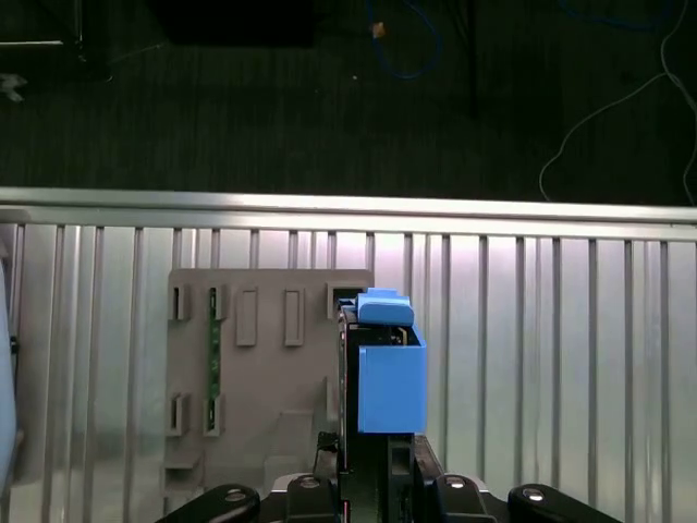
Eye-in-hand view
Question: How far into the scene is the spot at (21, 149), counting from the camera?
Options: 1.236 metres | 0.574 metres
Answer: 1.236 metres

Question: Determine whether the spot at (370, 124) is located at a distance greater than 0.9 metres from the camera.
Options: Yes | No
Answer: Yes

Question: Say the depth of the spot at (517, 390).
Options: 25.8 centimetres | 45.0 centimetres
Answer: 45.0 centimetres

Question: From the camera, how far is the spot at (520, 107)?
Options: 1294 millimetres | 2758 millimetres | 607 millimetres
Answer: 1294 millimetres

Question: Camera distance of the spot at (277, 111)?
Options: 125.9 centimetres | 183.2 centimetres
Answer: 125.9 centimetres

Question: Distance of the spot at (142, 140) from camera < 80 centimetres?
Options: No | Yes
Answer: No

